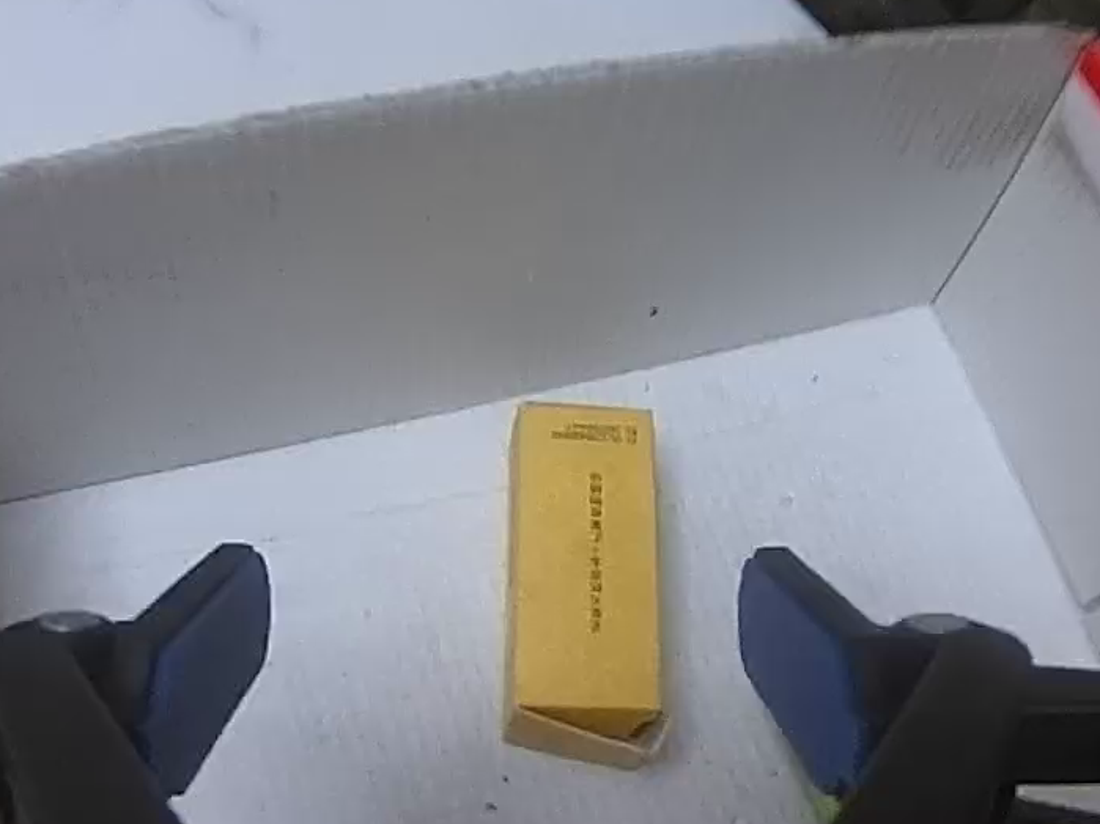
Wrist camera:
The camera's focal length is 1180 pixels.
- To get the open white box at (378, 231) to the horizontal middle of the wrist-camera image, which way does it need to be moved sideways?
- Right
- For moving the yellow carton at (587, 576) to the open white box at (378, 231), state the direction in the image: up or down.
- Up
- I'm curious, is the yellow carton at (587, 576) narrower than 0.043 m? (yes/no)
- Yes
